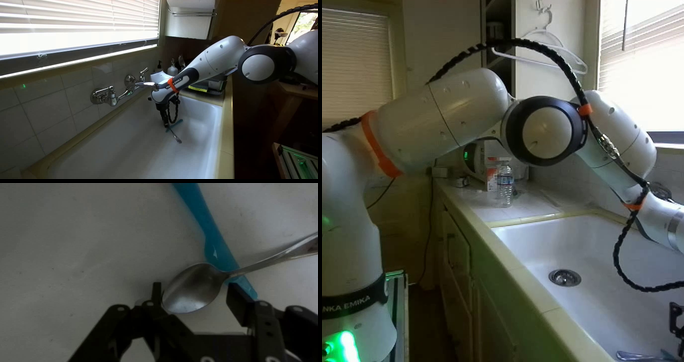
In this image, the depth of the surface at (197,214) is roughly 16.4 centimetres.
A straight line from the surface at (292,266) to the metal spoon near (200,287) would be 10.3 centimetres long.
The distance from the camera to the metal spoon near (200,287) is 16.5 centimetres.
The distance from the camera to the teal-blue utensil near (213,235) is 16.8 centimetres.
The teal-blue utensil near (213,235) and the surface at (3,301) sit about 19.3 centimetres from each other.
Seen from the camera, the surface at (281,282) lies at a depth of 18.8 centimetres.
